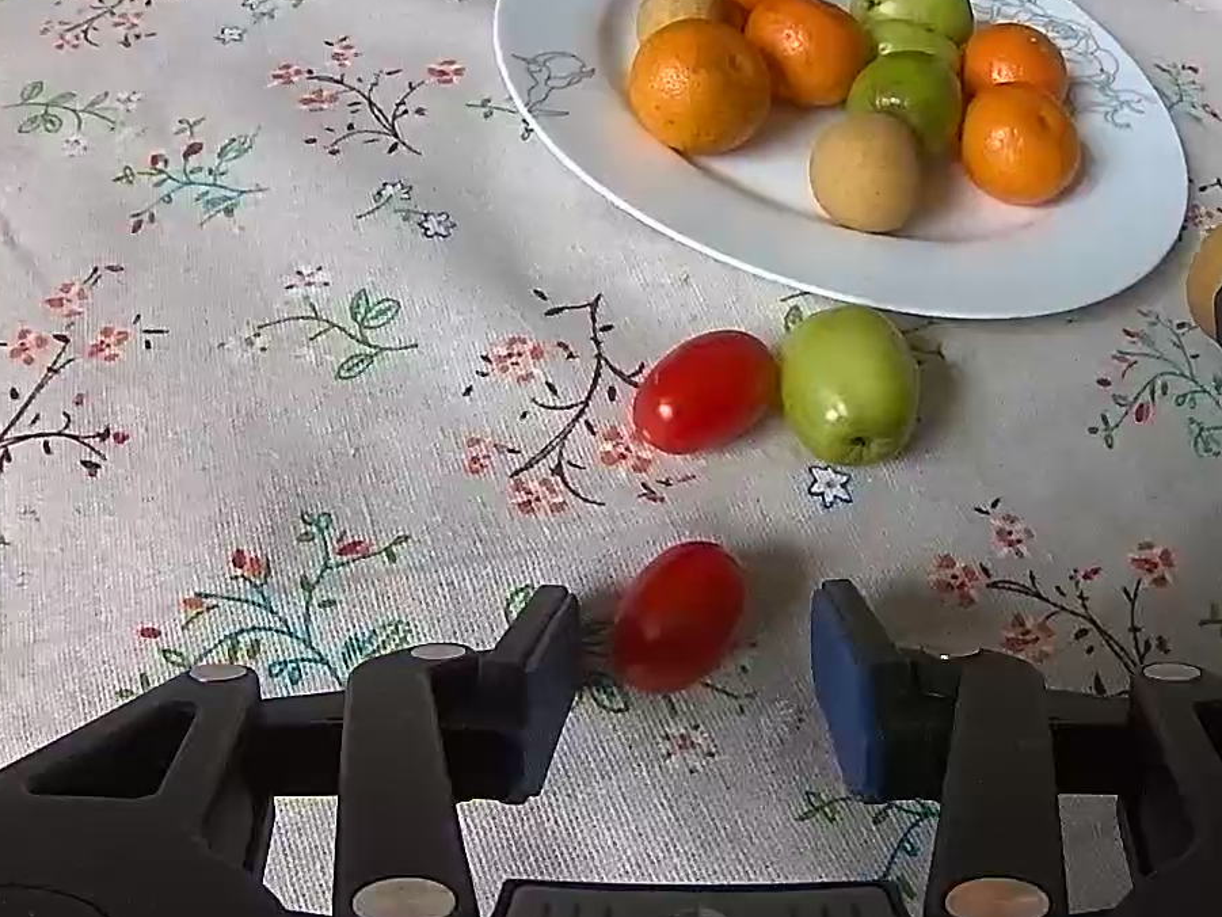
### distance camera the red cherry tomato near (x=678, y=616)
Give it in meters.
Approximately 0.157 meters

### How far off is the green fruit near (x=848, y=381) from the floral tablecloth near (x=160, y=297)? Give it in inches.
Approximately 5.8 inches

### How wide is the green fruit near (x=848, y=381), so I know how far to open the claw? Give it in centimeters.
Approximately 2.7 centimeters

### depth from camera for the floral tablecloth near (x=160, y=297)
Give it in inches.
Approximately 7.9 inches

